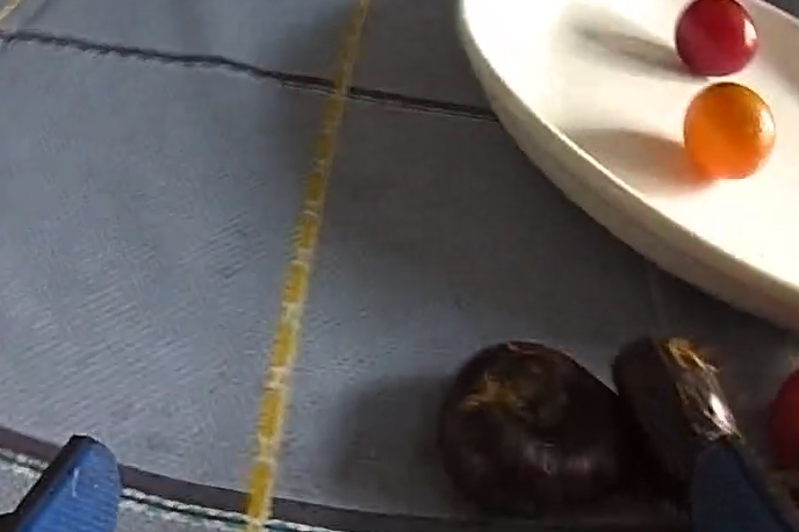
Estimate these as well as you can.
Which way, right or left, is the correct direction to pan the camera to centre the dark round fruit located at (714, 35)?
Right
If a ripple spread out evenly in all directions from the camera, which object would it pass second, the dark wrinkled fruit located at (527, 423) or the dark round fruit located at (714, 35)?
The dark round fruit
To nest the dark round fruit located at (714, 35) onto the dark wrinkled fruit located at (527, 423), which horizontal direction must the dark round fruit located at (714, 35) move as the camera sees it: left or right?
Left
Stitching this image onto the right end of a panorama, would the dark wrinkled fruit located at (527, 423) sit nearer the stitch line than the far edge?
No
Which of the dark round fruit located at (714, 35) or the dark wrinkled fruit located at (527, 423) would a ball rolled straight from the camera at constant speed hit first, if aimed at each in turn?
The dark wrinkled fruit
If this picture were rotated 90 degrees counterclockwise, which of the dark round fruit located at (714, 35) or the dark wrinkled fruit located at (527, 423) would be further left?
The dark round fruit
